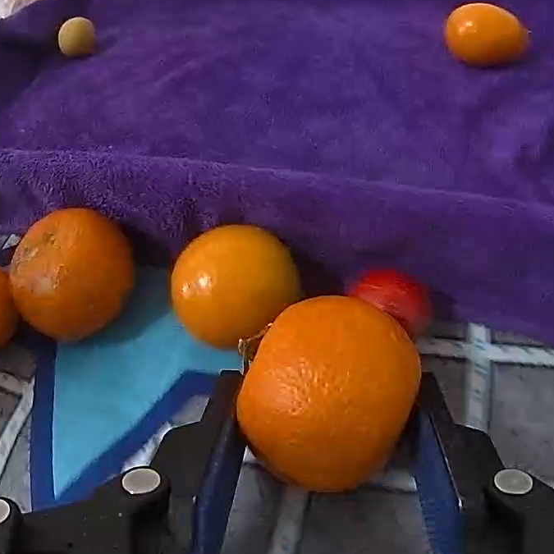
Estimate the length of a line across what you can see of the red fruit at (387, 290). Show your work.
Physical size ~ 2.1 cm
Edges: (362, 274), (429, 319)
Size in the image = sqrt((429 - 362)**2 + (319 - 274)**2) = 81 px
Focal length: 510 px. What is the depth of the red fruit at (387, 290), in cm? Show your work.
Depth = focal length * physical size / size in the image = 510 * 2.1 / 81 = 13.2 cm
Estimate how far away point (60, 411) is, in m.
0.128
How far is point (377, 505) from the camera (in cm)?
11.1
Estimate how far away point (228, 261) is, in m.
0.126
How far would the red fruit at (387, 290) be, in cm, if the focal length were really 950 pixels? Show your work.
Depth = focal length * physical size / size in the image = 950 * 2.1 / 81 = 24.6 cm
